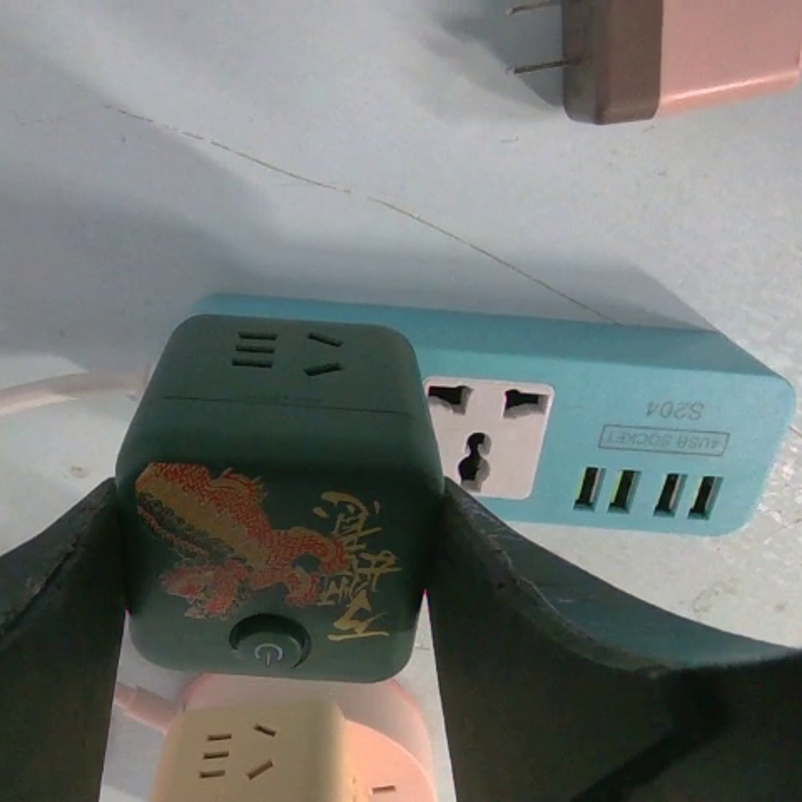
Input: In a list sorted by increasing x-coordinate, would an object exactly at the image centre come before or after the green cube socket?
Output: after
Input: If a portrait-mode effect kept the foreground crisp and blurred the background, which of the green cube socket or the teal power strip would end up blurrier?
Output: the teal power strip
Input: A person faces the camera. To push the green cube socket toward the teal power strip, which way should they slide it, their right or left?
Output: left
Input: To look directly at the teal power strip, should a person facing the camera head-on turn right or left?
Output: left
